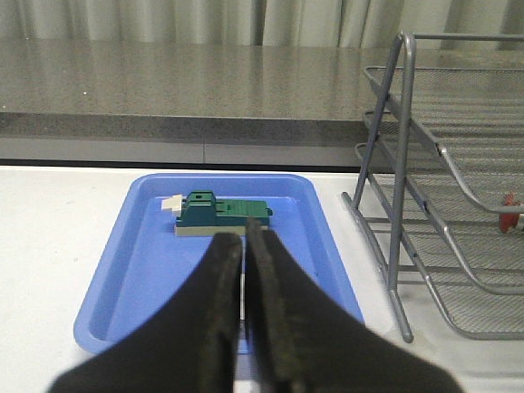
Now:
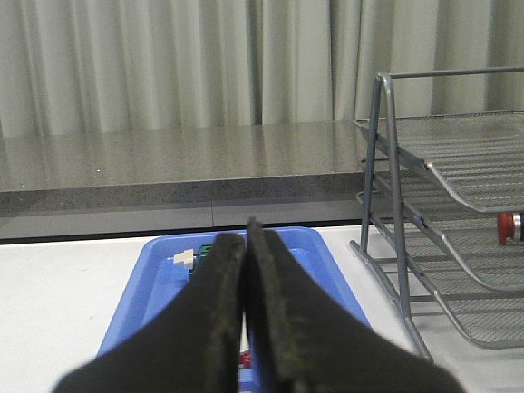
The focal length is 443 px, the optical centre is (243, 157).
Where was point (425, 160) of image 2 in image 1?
[439, 143]
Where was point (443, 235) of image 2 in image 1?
[446, 227]
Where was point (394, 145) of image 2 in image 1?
[407, 115]
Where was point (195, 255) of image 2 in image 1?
[184, 201]
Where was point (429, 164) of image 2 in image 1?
[443, 149]
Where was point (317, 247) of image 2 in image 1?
[309, 199]
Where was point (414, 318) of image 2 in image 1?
[399, 287]
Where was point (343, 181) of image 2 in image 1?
[342, 128]
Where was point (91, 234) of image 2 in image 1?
[77, 161]
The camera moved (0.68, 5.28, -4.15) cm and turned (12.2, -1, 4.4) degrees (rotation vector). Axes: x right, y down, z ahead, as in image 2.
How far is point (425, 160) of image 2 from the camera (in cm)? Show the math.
In image 1: (439, 143)
Lens distortion: small
Corrected for the turn = (439, 143) rotated by (-12.2, 1, -4.4) degrees = (453, 223)
Disparity in y = 223 - 160 = 63 px
Pixels from centre = 223 - 157 = 66 px
Depth = (focal length * move down - pixels from centre * move ahead) / disparity = (443 * 5.28 - 66 * (-4.15)) / 63 = (2339.04 - (-273.9)) / 63 = 2612.94 / 63 = 41.5 cm
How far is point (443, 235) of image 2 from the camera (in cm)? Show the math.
In image 1: (446, 227)
Lens distortion: small
Corrected for the turn = (446, 227) rotated by (-12.2, 1, -4.4) degrees = (476, 312)
Disparity in y = 312 - 235 = 77 px
Pixels from centre = 312 - 157 = 155 px
Depth = (focal length * move down - pixels from centre * move ahead) / disparity = (443 * 5.28 - 155 * (-4.15)) / 77 = (2339.04 - (-643.25)) / 77 = 2982.29 / 77 = 38.7 cm
